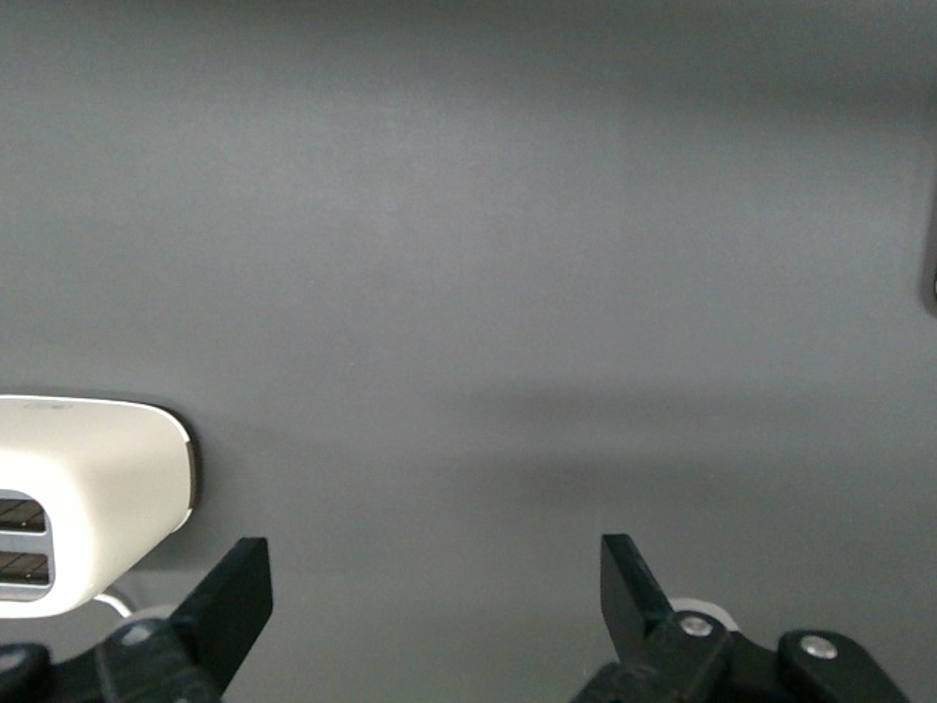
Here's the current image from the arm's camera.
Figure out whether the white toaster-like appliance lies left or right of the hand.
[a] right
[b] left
[b]

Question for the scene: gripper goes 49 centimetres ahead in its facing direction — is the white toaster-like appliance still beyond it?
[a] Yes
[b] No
[b]

